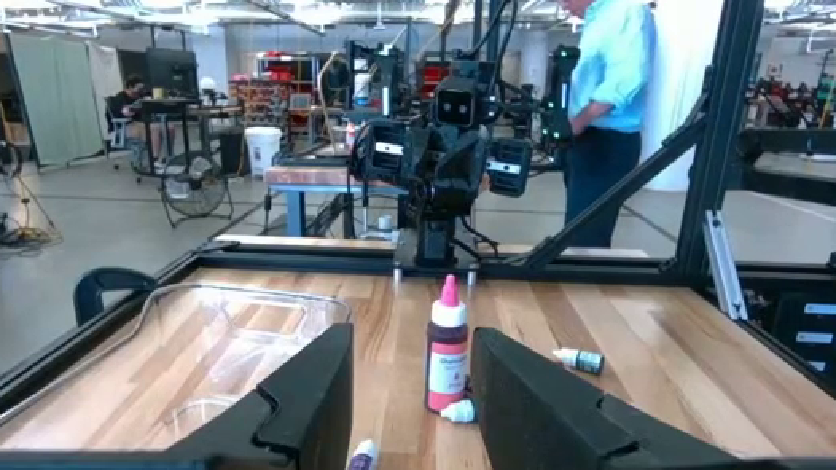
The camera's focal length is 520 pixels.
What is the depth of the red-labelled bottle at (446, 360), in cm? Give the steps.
True size ≈ 10.9 cm
Opposite edges: (446, 278), (446, 407)
Apparent size = 407 - 278 = 129 px
Depth = focal length · true size / apparent size = 520 · 10.9 / 129 = 43.9 cm
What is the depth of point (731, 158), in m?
0.67
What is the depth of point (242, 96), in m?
4.72
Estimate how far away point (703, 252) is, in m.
0.71
